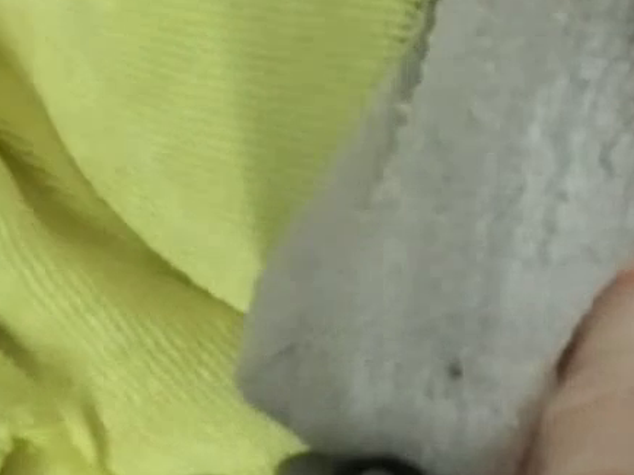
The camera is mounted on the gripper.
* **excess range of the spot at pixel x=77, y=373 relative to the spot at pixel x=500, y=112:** 3.7 centimeters
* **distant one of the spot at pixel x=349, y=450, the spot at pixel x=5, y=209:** The spot at pixel x=5, y=209
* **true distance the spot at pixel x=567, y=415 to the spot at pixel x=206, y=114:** 6.4 centimeters
